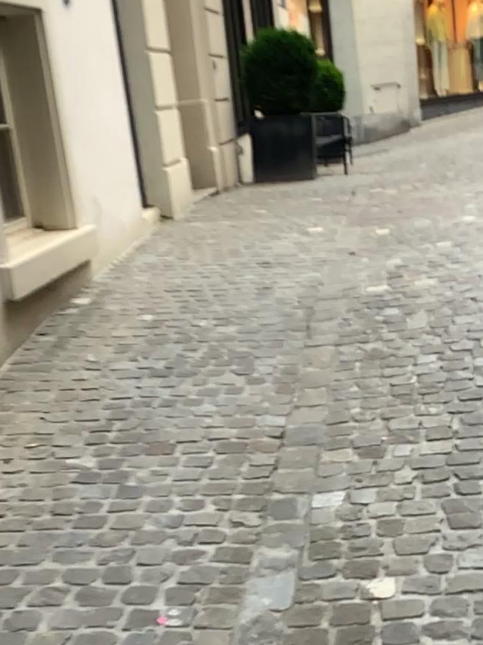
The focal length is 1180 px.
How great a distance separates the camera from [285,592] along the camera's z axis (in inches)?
110

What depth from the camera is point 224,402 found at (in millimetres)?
4099

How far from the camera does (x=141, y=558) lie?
9.96 ft

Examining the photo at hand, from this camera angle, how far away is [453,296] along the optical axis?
4.95 meters

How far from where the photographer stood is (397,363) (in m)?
4.27

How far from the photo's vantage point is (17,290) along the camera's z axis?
5025 mm

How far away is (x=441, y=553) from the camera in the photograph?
2871 millimetres
